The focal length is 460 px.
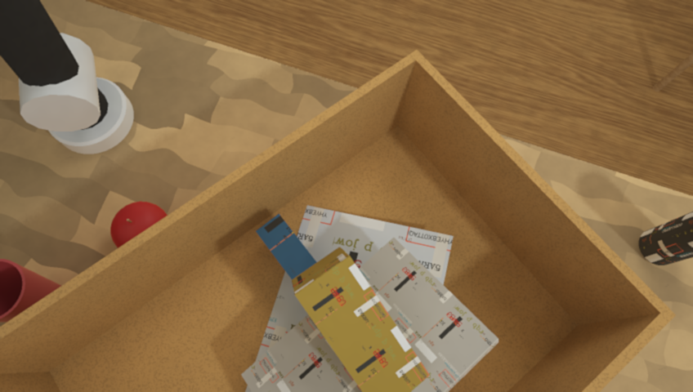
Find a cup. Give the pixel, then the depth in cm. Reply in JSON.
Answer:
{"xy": [13, 287], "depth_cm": 58.2}

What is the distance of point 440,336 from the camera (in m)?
0.49

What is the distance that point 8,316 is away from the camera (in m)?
0.51

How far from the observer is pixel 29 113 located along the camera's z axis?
58.0cm

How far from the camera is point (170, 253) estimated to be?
1.771ft

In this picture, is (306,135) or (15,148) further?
(15,148)

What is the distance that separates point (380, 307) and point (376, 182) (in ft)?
0.83

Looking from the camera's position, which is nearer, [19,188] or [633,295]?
[633,295]

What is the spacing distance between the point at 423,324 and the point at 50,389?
0.46 meters

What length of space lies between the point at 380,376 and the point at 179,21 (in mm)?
1784

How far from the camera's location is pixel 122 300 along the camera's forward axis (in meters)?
0.56

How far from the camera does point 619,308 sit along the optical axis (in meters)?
0.52

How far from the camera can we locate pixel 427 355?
48.9 cm

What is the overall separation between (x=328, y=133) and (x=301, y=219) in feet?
0.51

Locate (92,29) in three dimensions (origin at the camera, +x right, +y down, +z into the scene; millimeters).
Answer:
(-419, -275, 764)

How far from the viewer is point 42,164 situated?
26.86 inches

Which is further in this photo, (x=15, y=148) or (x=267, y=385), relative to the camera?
(x=15, y=148)

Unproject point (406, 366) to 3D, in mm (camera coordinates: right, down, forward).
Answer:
(62, 175, 475)
